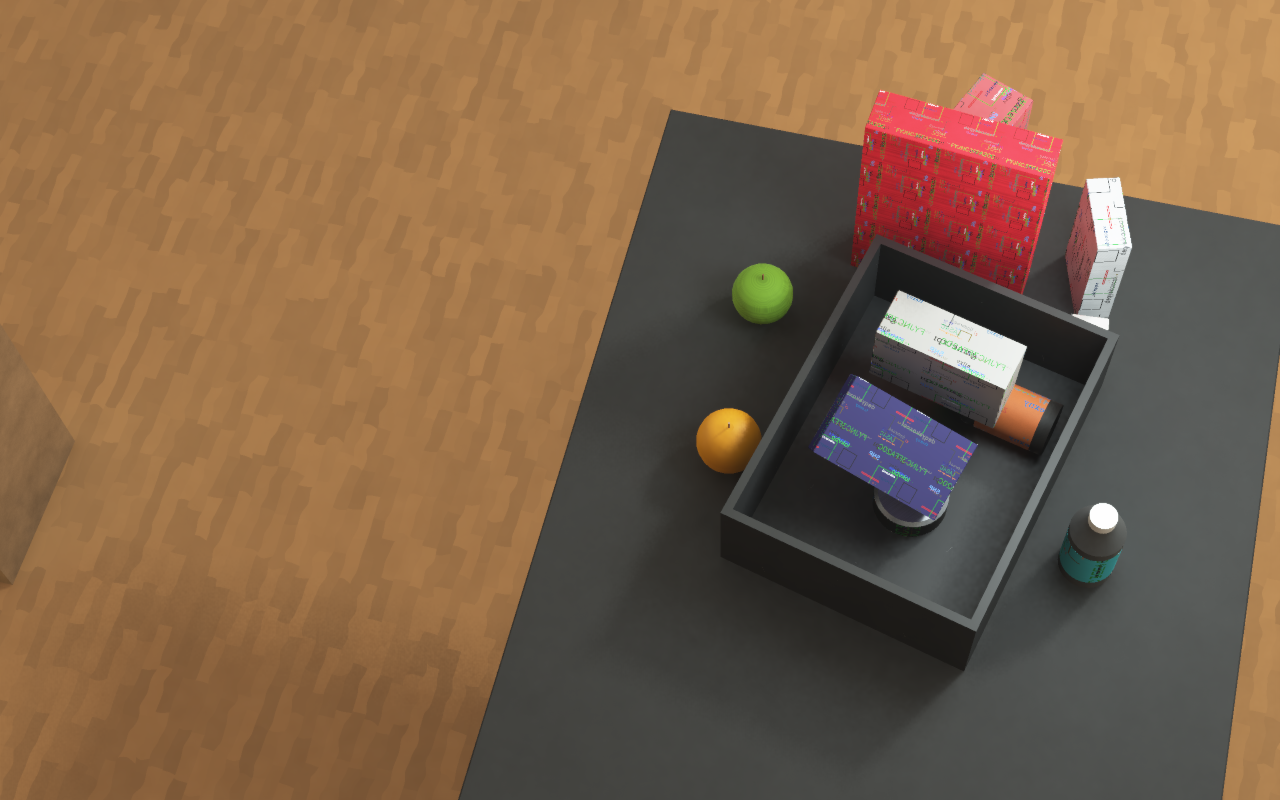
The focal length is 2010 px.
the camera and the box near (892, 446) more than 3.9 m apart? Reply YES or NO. NO
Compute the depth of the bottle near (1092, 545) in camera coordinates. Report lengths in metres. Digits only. 2.16
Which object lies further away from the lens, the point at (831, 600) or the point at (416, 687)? point at (416, 687)
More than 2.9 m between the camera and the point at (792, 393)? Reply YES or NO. NO
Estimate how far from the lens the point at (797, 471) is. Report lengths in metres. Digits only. 2.32
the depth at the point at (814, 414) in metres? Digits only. 2.36
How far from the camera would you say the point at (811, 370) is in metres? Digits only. 2.26
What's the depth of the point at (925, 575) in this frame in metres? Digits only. 2.25
